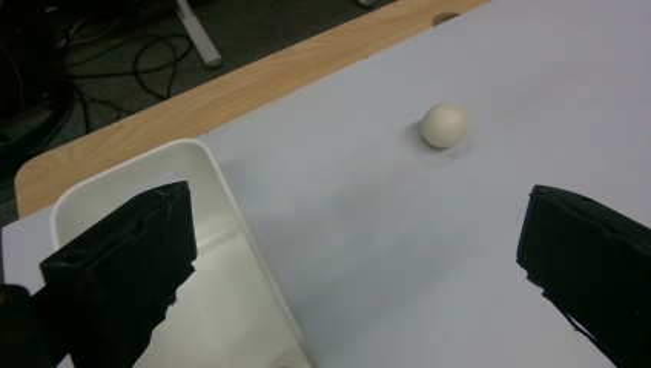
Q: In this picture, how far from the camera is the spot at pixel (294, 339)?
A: Close to 23.5 centimeters.
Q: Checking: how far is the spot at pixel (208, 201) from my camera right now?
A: Around 26.5 centimeters.
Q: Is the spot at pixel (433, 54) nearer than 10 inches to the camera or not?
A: no
